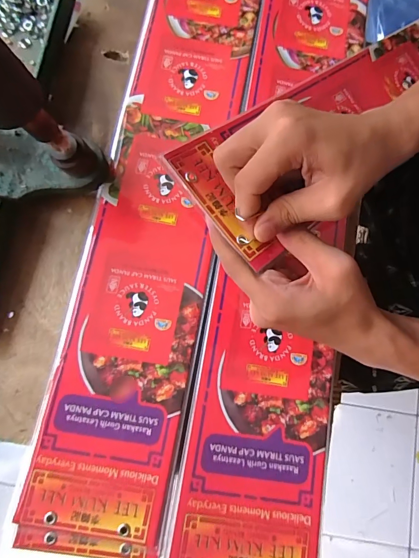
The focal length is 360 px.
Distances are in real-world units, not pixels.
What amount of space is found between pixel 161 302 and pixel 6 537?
1.105m

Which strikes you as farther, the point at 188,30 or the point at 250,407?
the point at 188,30

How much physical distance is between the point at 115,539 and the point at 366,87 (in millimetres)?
448

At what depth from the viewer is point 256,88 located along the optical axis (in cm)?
33.5

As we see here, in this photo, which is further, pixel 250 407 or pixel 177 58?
pixel 177 58

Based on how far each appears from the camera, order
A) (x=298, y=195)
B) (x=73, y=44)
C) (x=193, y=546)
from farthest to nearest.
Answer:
1. (x=73, y=44)
2. (x=193, y=546)
3. (x=298, y=195)

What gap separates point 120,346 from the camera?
31.7 cm

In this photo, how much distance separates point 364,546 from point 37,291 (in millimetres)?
1099

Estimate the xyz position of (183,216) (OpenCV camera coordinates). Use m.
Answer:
(-0.021, -0.059, 0.326)

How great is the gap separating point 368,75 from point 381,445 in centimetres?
100.4

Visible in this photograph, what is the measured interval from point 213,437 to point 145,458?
5.5 centimetres

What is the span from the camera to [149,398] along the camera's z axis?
1.014ft

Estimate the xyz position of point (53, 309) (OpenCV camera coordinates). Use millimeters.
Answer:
(-135, 24, 344)

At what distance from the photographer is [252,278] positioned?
0.244 metres

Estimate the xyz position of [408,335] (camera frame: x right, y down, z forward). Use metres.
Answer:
(0.149, 0.040, 0.258)

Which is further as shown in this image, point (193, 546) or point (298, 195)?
point (193, 546)

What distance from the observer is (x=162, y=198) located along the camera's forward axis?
33.0 centimetres

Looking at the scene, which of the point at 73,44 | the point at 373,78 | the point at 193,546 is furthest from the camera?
the point at 73,44

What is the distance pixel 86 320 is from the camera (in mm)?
321

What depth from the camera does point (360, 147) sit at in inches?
8.42

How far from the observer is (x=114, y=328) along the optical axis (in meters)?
0.319

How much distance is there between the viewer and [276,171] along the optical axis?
217mm

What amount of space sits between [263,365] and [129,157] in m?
0.221
